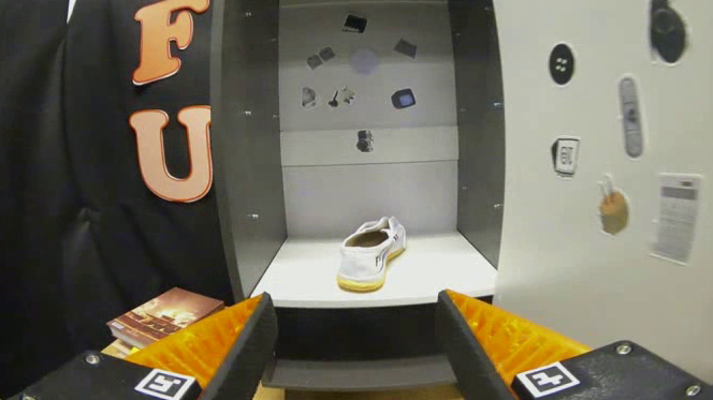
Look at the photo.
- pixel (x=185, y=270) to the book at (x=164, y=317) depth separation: 22.6 cm.
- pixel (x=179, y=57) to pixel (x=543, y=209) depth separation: 40.7 cm.
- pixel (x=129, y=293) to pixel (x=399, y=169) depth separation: 18.6 cm.
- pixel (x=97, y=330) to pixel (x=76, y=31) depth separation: 10.9 cm.
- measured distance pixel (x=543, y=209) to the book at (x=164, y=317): 74.7 cm.
